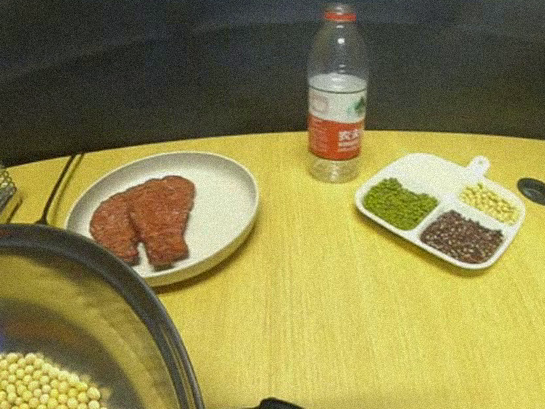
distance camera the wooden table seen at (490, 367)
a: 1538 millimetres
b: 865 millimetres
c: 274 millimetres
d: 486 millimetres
c
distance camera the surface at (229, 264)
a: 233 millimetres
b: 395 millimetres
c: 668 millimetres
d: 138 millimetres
b
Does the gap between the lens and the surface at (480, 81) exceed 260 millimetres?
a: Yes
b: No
a
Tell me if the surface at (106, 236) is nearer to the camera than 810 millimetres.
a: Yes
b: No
a
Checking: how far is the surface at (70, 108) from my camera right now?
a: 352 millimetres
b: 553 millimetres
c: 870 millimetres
b
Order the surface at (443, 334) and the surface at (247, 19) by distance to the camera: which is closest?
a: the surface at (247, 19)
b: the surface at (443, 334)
b
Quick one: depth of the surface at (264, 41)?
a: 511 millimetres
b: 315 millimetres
a
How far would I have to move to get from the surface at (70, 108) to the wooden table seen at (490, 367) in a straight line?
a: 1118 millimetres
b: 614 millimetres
b
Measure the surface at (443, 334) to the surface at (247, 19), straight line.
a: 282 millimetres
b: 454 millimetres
b
